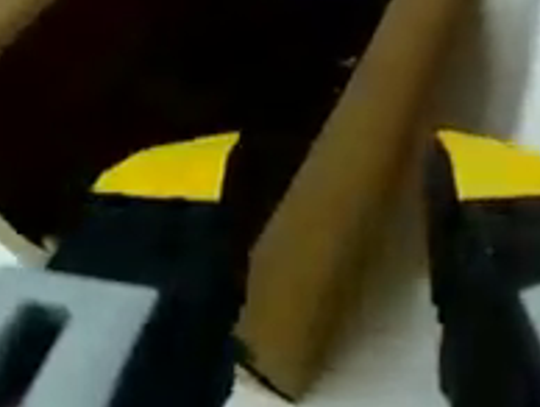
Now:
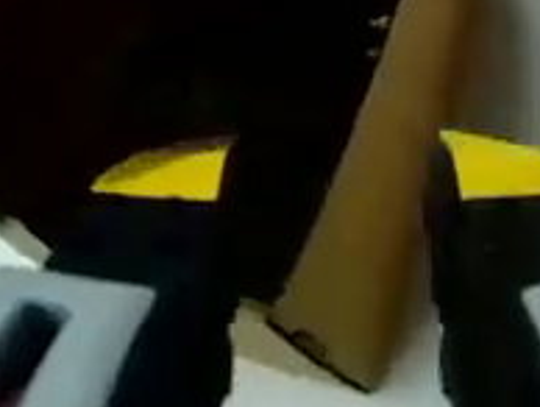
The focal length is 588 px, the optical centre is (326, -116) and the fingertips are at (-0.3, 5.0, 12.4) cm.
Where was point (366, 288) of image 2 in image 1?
[301, 300]
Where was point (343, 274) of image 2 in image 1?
[280, 286]
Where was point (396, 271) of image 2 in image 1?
[334, 284]
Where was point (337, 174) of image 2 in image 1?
[288, 198]
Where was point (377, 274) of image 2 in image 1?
[314, 287]
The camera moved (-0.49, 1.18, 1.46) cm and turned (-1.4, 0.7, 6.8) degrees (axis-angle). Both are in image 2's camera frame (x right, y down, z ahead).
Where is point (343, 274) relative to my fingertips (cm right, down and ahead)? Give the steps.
Match in image 1: (280, 286)
Lens distortion: too large to triangulate
Depth by eye ≈ 13.6 cm
Right of the camera ≈ 0.5 cm
Down from the camera ≈ 10.7 cm
Offset = (right, down, depth) − fingertips = (0.5, 10.7, 13.6) − (-0.3, 5.0, 12.4) = (0.8, 5.7, 1.2) cm
Would closing now pinch that exact spot? no
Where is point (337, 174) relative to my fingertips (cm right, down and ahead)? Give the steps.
Match in image 1: (288, 198)
Lens distortion: too large to triangulate
Depth by eye ≈ 13.9 cm
Right of the camera ≈ 0.3 cm
Down from the camera ≈ 7.5 cm
Offset = (right, down, depth) − fingertips = (0.3, 7.5, 13.9) − (-0.3, 5.0, 12.4) = (0.6, 2.5, 1.5) cm
Would closing now pinch that exact spot? no
